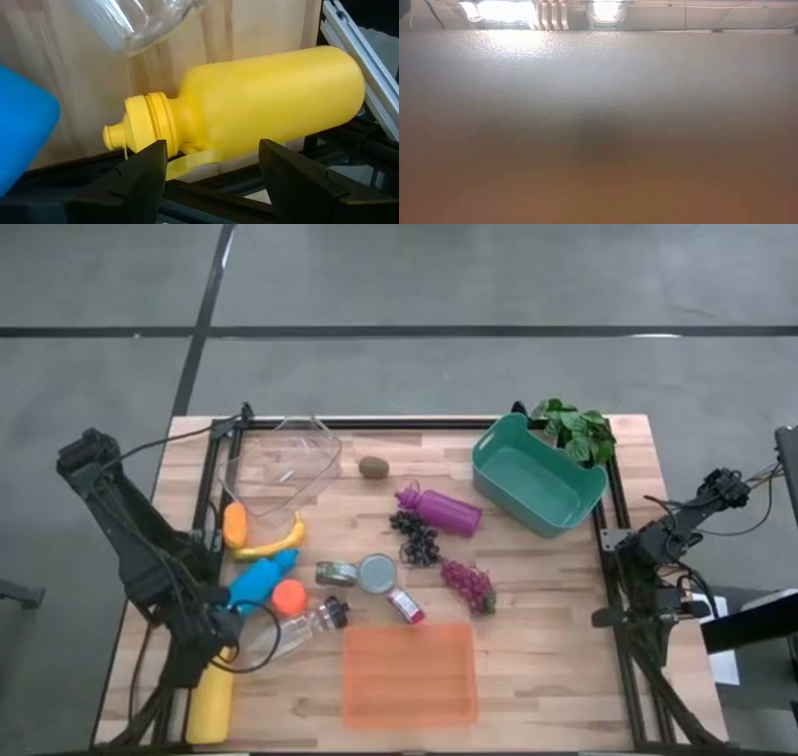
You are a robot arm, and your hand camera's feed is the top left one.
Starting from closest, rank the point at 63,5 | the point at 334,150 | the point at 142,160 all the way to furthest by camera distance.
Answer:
the point at 142,160 → the point at 63,5 → the point at 334,150

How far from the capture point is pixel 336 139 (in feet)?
0.715

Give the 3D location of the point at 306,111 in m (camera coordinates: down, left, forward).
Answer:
(0.000, -0.076, 0.169)

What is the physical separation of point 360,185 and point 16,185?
7.88 inches

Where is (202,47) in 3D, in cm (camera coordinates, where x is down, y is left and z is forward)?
(-5.3, -0.2, 19.3)

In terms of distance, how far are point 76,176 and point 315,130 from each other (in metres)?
0.182

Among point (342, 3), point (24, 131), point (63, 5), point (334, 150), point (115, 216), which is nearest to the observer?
point (115, 216)

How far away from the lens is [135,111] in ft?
0.479

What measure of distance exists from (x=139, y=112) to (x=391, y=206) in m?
0.126

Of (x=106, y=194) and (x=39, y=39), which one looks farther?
(x=39, y=39)

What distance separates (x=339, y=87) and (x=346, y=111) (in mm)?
21

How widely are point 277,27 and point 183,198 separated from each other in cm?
16.7

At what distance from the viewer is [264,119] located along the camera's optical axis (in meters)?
0.161

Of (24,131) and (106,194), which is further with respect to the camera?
(24,131)

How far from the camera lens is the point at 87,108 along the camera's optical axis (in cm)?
17.6

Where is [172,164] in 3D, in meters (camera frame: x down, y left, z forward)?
(0.034, 0.018, 0.154)

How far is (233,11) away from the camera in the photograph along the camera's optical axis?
0.629 ft

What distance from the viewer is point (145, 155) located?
0.085m

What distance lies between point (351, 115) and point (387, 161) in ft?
0.152

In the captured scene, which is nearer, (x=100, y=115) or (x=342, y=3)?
(x=100, y=115)

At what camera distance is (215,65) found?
170 millimetres

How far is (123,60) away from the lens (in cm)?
17.4

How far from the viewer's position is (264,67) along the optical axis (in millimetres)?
168
